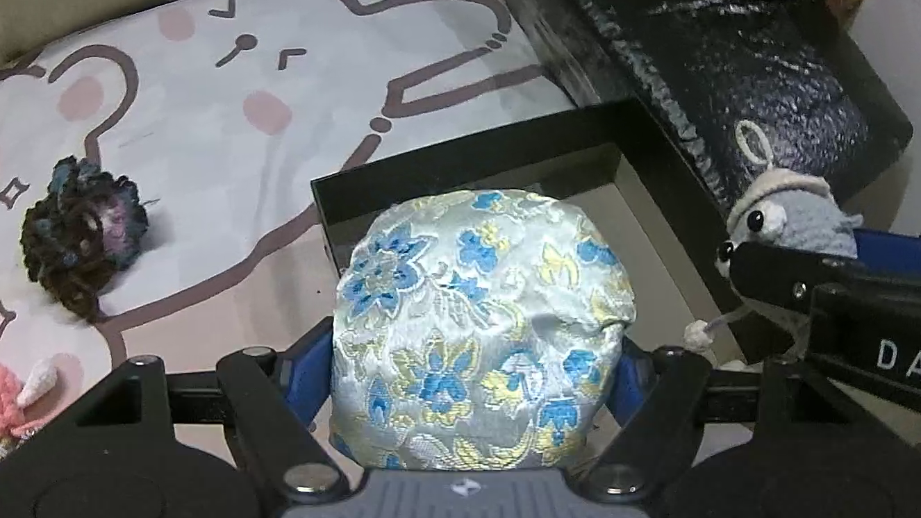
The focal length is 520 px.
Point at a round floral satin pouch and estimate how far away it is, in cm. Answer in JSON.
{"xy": [483, 312], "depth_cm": 11.1}
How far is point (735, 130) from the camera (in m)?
0.28
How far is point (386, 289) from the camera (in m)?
0.12
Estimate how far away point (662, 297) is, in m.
0.30
